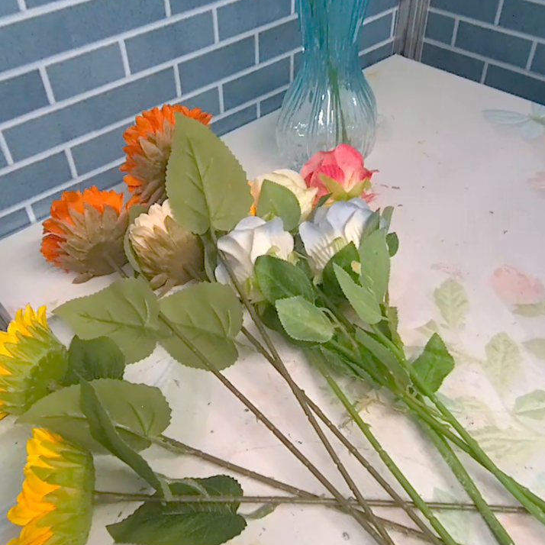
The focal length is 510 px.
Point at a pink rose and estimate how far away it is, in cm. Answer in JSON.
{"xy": [337, 172], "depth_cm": 48.7}
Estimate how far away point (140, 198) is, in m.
0.464
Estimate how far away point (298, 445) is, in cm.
36.6
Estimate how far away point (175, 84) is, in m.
0.608
